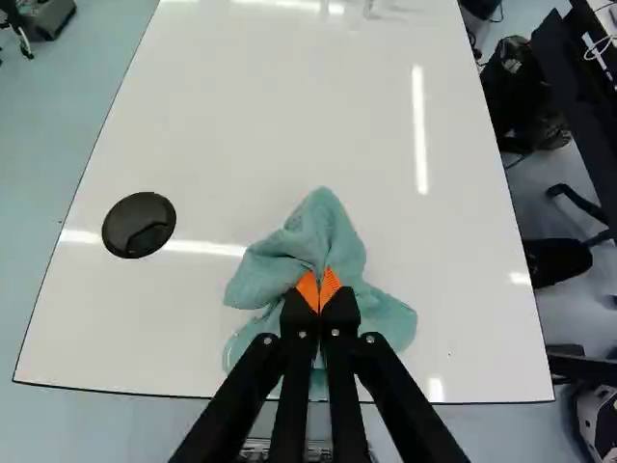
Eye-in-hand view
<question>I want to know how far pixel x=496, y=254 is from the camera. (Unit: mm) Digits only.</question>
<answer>303</answer>
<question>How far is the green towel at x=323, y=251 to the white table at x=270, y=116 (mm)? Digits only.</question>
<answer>262</answer>
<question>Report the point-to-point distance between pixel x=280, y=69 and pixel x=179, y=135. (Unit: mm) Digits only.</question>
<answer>197</answer>
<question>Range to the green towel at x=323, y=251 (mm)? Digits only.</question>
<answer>202</answer>
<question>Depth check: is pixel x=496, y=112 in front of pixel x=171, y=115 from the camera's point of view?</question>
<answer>no</answer>
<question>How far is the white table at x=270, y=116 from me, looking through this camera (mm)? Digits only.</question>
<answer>352</answer>
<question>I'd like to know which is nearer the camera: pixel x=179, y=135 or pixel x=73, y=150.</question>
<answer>pixel x=179, y=135</answer>
